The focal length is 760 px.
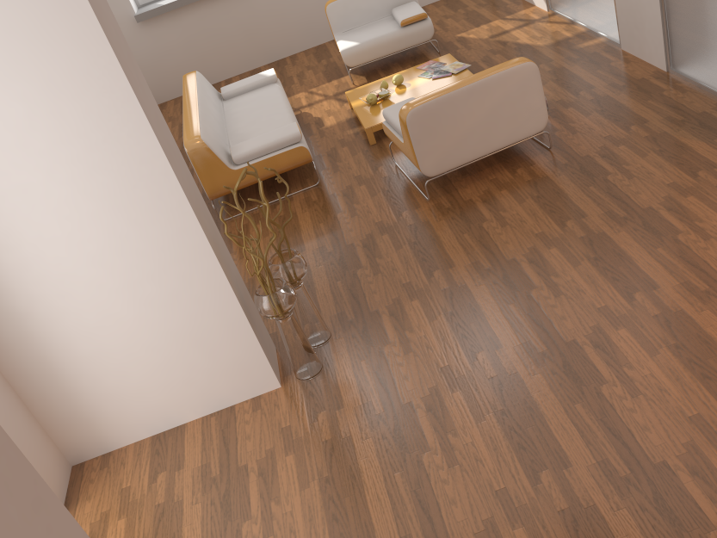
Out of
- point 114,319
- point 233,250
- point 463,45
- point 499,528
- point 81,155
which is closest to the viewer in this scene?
point 499,528

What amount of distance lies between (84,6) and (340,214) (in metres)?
2.59

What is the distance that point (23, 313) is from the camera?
3425mm

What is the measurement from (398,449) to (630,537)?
1031 millimetres

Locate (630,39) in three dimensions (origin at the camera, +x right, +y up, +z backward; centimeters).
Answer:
(210, 178, -585)

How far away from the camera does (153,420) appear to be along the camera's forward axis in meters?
3.83

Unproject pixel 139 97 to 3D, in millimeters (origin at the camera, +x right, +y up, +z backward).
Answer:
(-881, 688, -3100)

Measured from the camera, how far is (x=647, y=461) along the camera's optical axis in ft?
9.18

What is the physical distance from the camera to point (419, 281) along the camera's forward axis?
4256 mm

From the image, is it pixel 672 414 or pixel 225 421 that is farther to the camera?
pixel 225 421

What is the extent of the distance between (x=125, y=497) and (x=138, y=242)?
1.20m

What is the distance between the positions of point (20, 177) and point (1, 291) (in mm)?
547

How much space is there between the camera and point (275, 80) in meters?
7.01

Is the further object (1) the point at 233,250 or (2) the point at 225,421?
(1) the point at 233,250

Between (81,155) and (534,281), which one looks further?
(534,281)

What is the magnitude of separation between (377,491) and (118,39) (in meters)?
2.12

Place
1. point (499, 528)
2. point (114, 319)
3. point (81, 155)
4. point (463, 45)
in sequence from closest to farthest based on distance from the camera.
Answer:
1. point (499, 528)
2. point (81, 155)
3. point (114, 319)
4. point (463, 45)

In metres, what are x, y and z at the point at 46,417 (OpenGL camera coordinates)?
(-1.50, -0.71, -3.71)

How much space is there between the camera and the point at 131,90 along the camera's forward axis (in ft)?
9.97

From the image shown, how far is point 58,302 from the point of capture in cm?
343

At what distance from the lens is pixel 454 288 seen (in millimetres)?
4091

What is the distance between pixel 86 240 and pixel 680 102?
3848mm

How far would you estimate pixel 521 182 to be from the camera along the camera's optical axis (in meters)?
4.81
